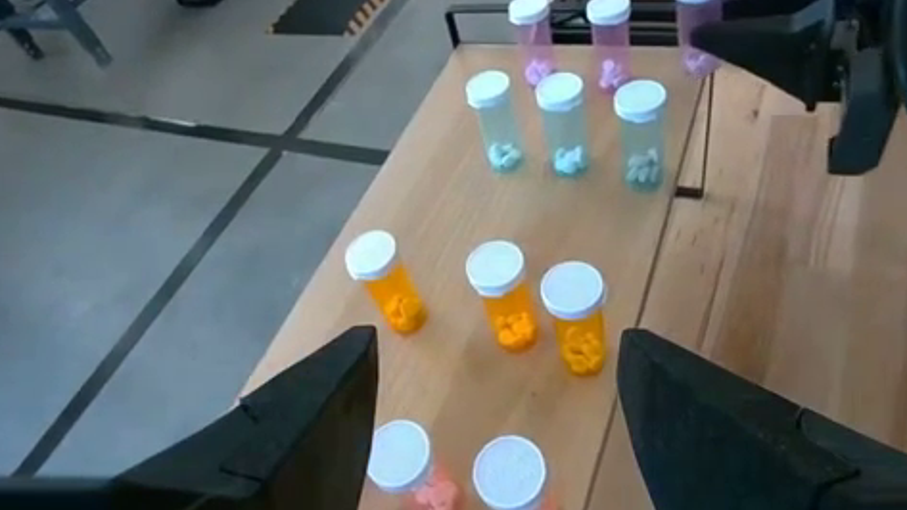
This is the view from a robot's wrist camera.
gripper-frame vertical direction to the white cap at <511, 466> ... down
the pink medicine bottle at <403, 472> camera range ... 23.4 cm
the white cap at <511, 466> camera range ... 22.4 cm
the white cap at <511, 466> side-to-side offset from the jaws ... 1.1 cm to the right
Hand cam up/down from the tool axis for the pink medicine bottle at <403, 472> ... down
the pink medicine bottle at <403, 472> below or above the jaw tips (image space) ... below
